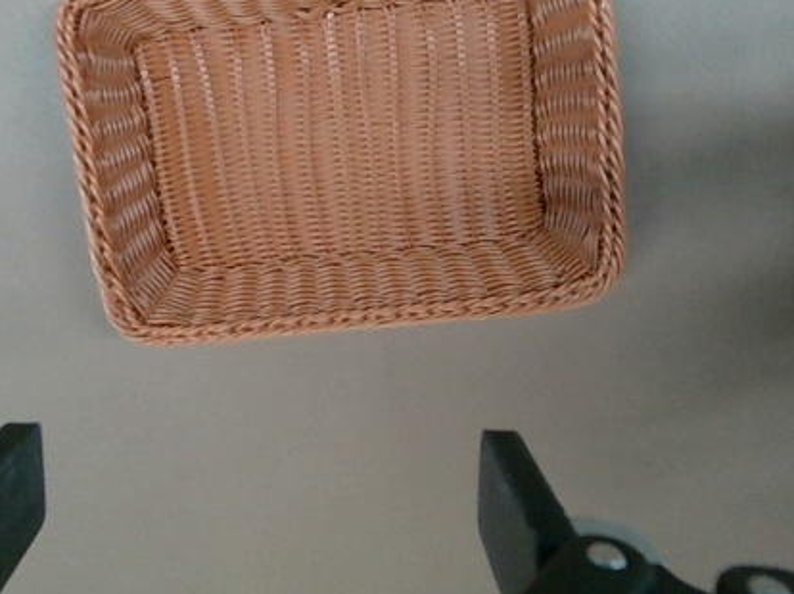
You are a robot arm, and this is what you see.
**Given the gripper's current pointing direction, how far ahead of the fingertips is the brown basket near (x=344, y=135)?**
14.8 inches

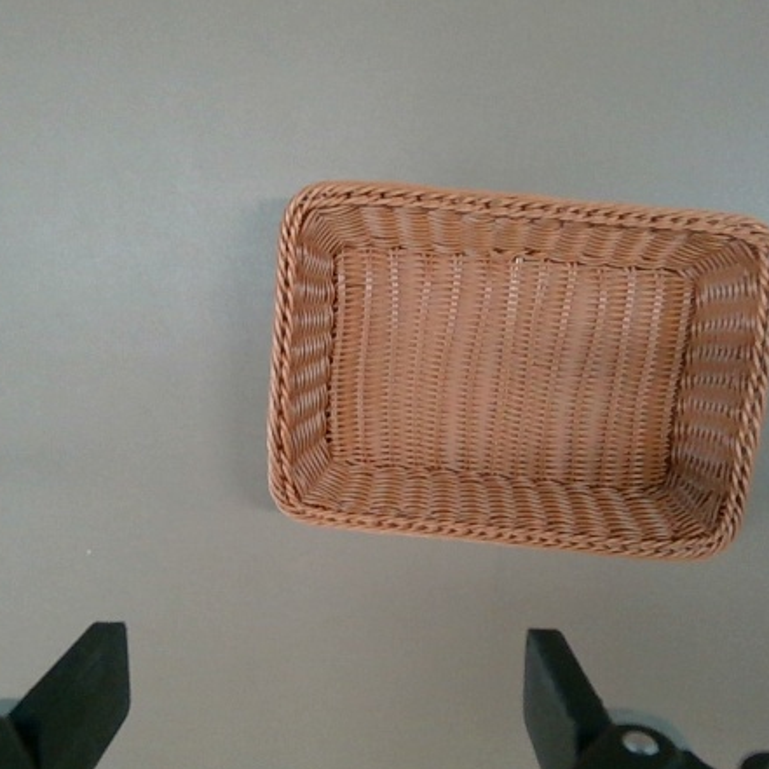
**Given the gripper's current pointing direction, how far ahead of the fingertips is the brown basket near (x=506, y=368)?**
14.9 inches

